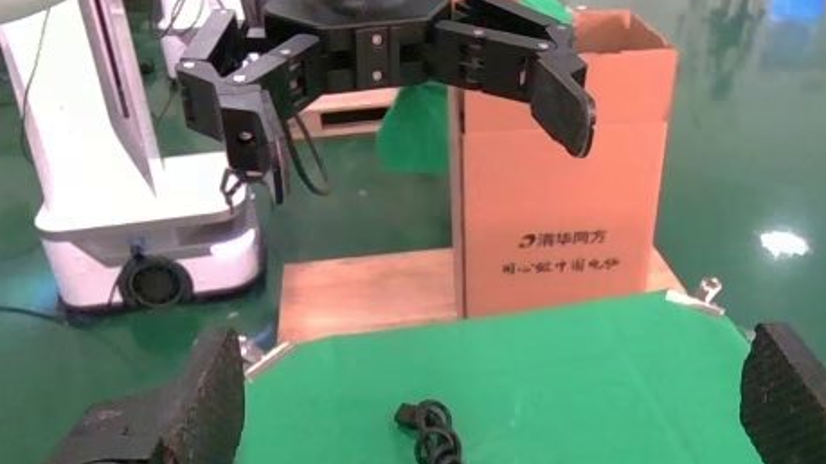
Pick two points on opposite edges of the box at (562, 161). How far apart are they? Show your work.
Physical size: about 40.0 cm
Edges: (452, 166), (663, 158)
Size in pixels = sqrt((663 - 452)^2 + (166 - 158)^2) = 211 px
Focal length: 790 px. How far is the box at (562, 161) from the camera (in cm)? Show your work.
Depth = focal length * physical size / size in pixels = 790 * 40.0 / 211 = 149.8 cm
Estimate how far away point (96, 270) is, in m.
2.105
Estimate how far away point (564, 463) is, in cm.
75.1
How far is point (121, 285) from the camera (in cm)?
212.6
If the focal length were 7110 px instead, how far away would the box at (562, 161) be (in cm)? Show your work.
Depth = focal length * physical size / size in pixels = 7110 * 40.0 / 211 = 1347.9 cm
